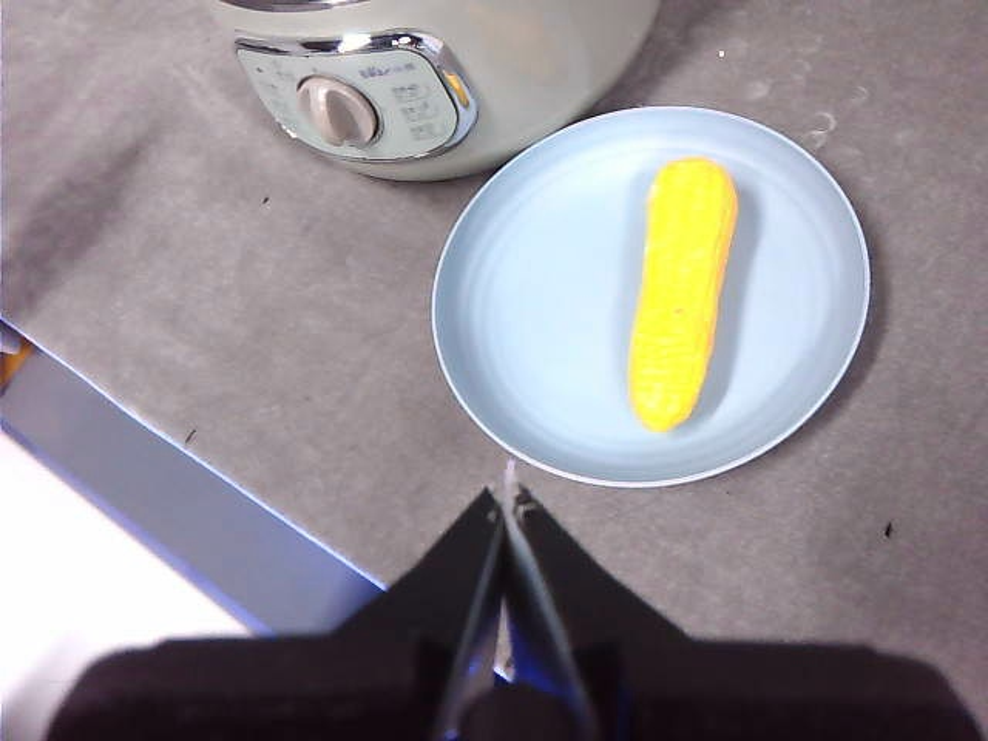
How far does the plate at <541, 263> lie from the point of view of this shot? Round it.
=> 37 centimetres
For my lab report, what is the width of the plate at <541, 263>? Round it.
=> 20 centimetres
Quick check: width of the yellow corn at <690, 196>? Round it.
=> 3 centimetres
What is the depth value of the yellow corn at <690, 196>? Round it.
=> 32 centimetres
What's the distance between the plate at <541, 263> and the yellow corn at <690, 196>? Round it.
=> 9 centimetres
